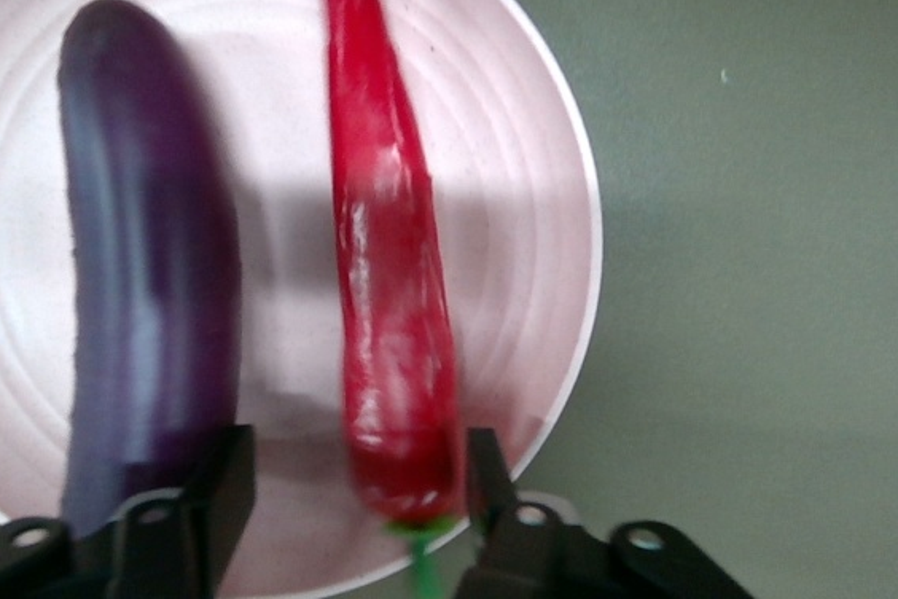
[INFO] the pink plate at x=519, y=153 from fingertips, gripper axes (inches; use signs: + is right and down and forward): +1.8, -3.2, +0.7
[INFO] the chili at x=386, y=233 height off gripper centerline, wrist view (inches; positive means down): -2.4
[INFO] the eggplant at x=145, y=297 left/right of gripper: left
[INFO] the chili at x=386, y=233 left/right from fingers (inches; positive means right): +0.3
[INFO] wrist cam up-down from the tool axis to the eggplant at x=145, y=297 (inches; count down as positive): -1.9
